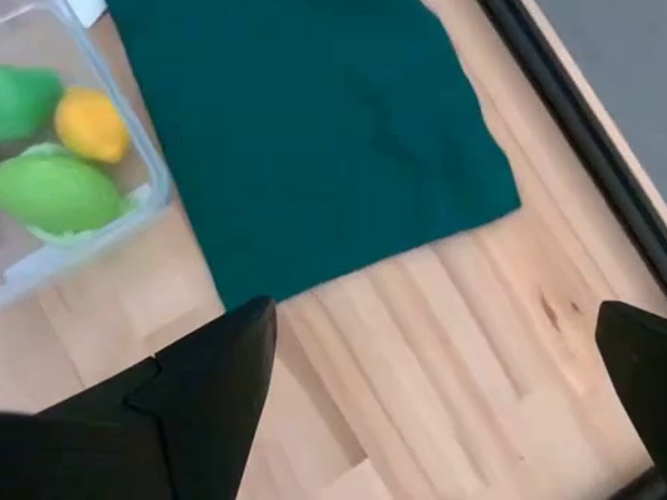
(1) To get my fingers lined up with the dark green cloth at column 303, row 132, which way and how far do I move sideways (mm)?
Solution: Left 73 mm
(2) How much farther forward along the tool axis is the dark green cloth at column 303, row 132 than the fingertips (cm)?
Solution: 26.0 cm
